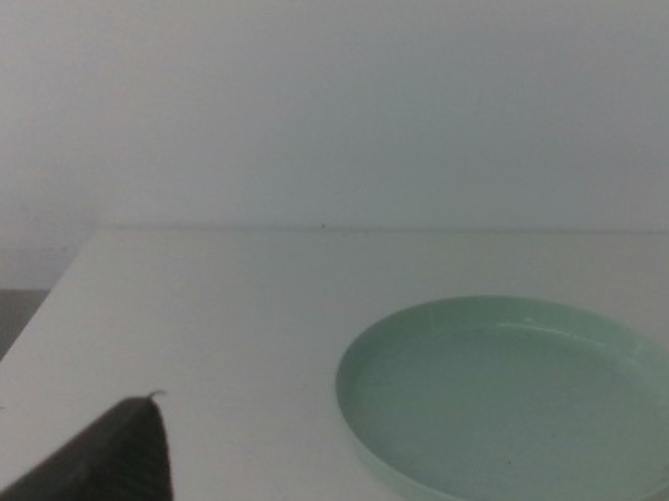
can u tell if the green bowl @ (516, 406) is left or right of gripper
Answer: Right
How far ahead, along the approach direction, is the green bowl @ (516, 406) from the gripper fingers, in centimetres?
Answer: 27.9 centimetres
